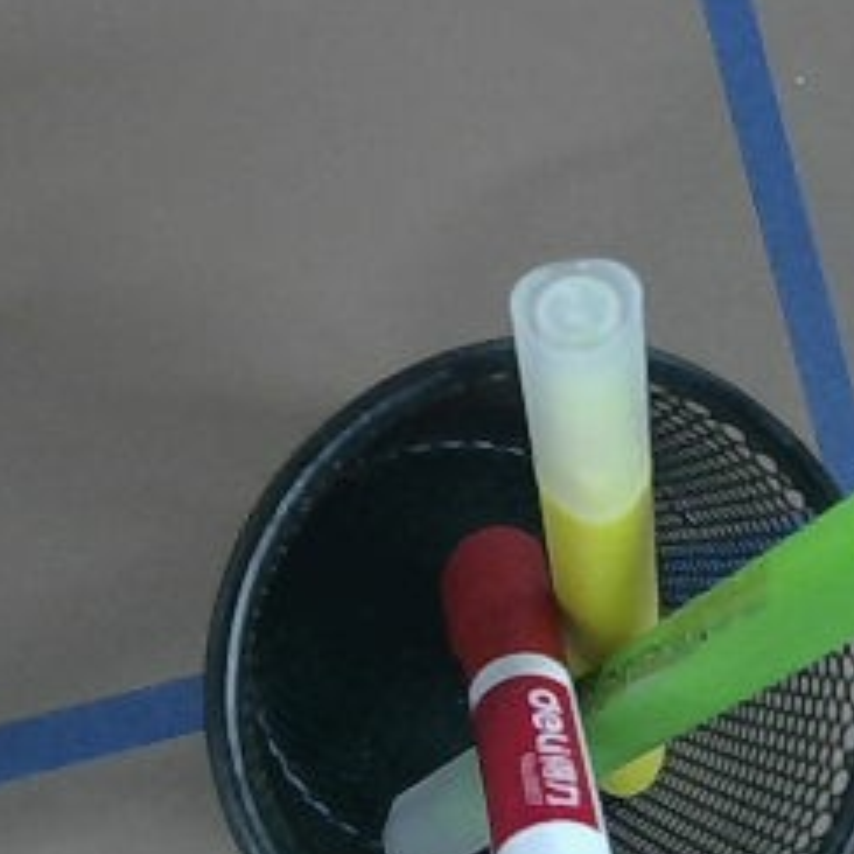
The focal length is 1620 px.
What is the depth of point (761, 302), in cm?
31.6
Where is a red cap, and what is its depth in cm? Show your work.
Location: (498, 600)
Endpoints: (446, 610), (552, 586)
Apparent span = √((552 − 446)² + (610 − 586)²) = 109 px
True span ≈ 1.6 cm
Depth = focal length × true span ÷ apparent span = 1620 × 1.6 ÷ 109 = 23.8 cm
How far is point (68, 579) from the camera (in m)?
0.288
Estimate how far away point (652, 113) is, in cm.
31.4
